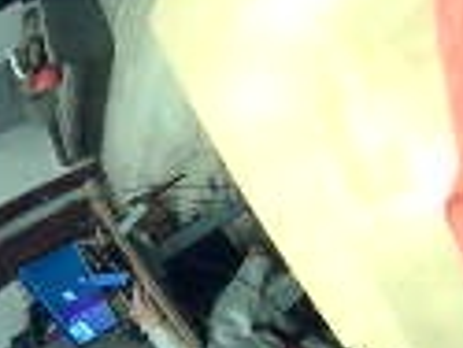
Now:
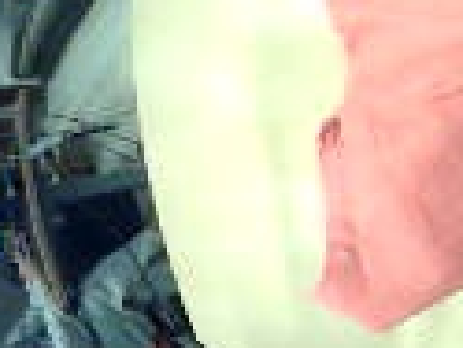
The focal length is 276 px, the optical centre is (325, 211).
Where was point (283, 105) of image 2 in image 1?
[376, 135]
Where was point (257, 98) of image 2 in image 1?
[349, 134]
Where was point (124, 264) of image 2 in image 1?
[241, 293]
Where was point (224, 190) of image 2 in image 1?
[342, 218]
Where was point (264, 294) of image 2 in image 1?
[402, 292]
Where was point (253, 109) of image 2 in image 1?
[349, 144]
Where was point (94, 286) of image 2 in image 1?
[219, 321]
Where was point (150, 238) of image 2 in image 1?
[257, 263]
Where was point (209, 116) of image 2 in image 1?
[307, 160]
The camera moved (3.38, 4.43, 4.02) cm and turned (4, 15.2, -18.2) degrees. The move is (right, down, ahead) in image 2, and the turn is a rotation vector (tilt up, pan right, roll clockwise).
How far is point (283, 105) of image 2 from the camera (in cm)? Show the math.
Same point in image 1: (376, 135)
Lens distortion: too large to triangulate
Depth by eye: about 22.8 cm
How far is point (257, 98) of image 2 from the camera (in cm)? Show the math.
Same point in image 1: (349, 134)
Lens distortion: too large to triangulate
Depth by eye: about 23.7 cm
